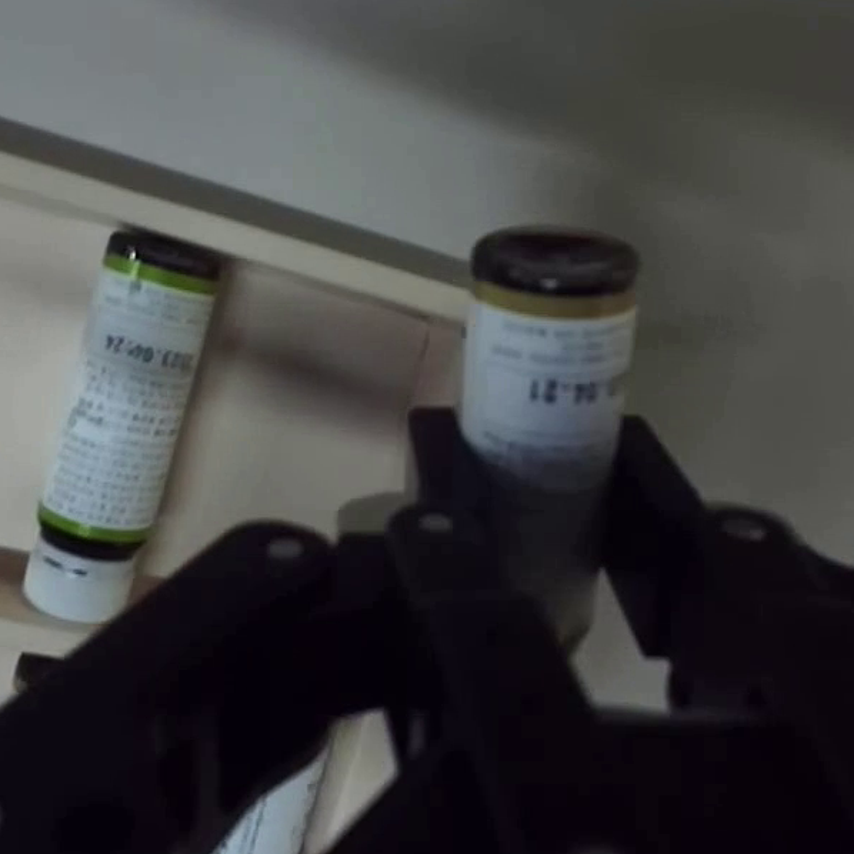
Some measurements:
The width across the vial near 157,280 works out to 2.2 cm.
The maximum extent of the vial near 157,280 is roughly 8.1 cm.
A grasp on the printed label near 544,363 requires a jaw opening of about 2.4 cm.
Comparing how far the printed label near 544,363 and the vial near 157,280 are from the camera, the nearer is the printed label.
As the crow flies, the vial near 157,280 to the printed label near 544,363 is 8.6 cm.
